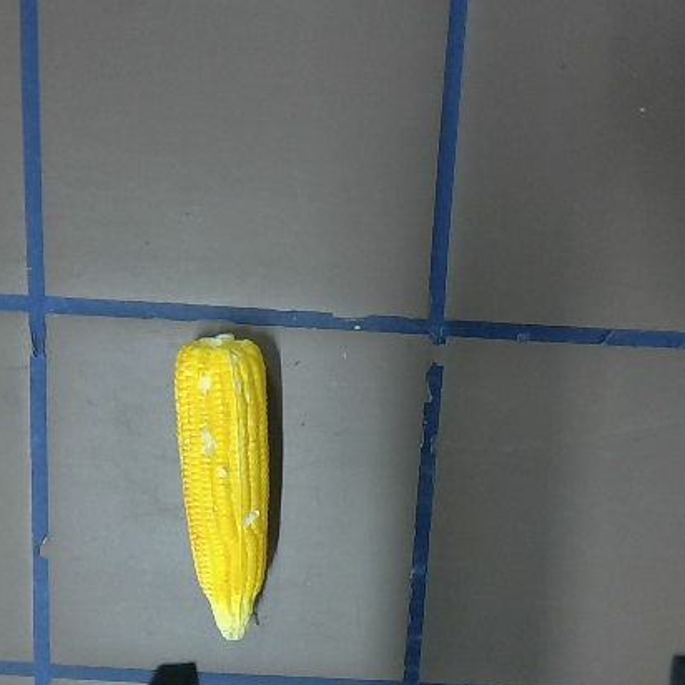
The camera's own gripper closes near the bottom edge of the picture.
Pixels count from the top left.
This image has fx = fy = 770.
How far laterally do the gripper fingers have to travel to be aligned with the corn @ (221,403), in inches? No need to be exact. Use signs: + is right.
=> -4
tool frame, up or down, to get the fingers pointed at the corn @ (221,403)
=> up
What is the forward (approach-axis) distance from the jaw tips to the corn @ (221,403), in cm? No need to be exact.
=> 26
